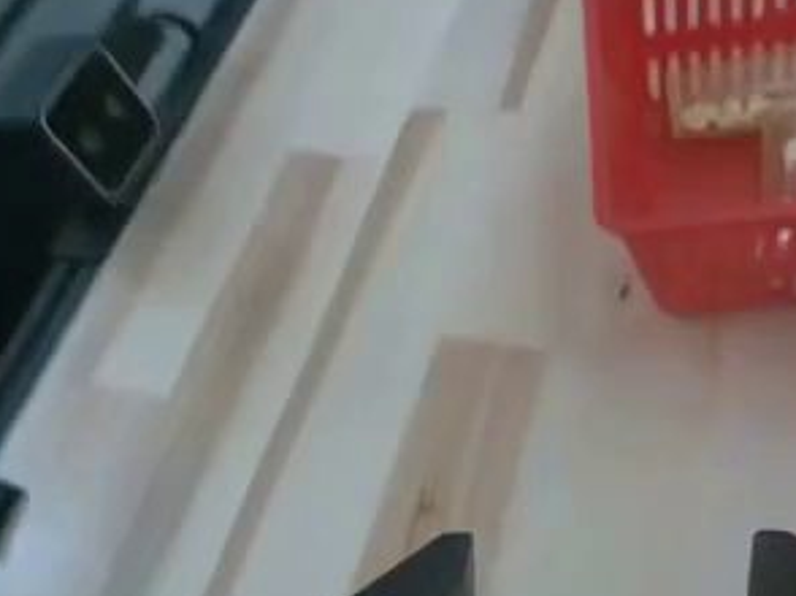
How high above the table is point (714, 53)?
It's 2.4 cm up.
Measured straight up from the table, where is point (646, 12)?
Its height is 4.0 cm.
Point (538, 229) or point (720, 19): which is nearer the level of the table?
It's point (538, 229).
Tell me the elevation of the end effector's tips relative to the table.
The drop is 13.6 cm.
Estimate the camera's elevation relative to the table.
The camera is at 24.2 cm.
